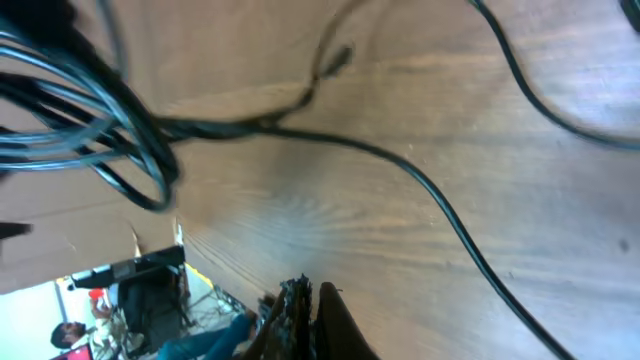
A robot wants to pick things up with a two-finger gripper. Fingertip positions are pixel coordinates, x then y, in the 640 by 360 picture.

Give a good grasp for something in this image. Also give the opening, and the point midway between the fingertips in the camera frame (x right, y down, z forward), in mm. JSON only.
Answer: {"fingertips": [[229, 123], [232, 144]], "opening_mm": 35, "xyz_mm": [-152, -77, 571]}

